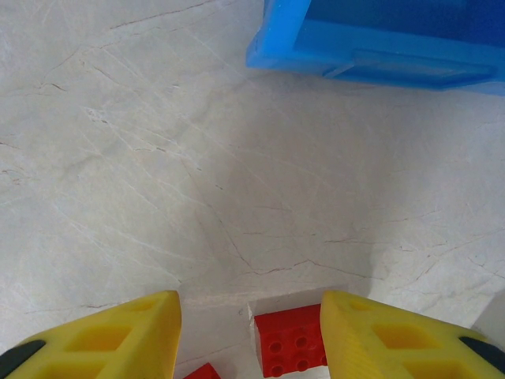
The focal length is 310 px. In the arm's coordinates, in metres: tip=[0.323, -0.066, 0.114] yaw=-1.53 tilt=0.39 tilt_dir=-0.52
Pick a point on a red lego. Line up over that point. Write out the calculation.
Red lego: at (292, 347)
Going straight down, the gripper lands at: (215, 229)
Offset right in the picture ~ 0.044 m
Offset up in the picture ~ -0.073 m
Picture right, in the arm's axes = (cos(yaw), sin(yaw)) = (cos(-1.53), sin(-1.53)) = (0.041, -0.999)
Picture up, in the arm's axes = (-sin(yaw), cos(yaw)) = (0.999, 0.041)
Move = offset right * picture right + offset up * picture up = 0.044 * (0.041, -0.999) + (-0.073) * (0.999, 0.041) = (-0.071, -0.047) m
Target = tip + move = (0.323, -0.066) + (-0.071, -0.047) = (0.252, -0.113) m
Distance to move = sqrt((-0.071)**2 + (-0.047)**2) = 0.085 m
Already lined up (within 0.02 m)? 0.085 >= 0.02, so no
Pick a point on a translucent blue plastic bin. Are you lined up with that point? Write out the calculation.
Translucent blue plastic bin: at (418, 43)
Going straight down, the gripper lands at: (215, 229)
Offset right in the picture ~ 0.084 m
Offset up in the picture ~ 0.093 m
Picture right, in the arm's axes = (cos(yaw), sin(yaw)) = (cos(-1.53), sin(-1.53)) = (0.041, -0.999)
Picture up, in the arm's axes = (-sin(yaw), cos(yaw)) = (0.999, 0.041)
Move = offset right * picture right + offset up * picture up = 0.084 * (0.041, -0.999) + 0.093 * (0.999, 0.041) = (0.096, -0.080) m
Target = tip + move = (0.323, -0.066) + (0.096, -0.080) = (0.419, -0.146) m
Distance to move = sqrt(0.096**2 + (-0.080)**2) = 0.125 m
Lined up (within 0.02 m)? 0.125 >= 0.02, so no
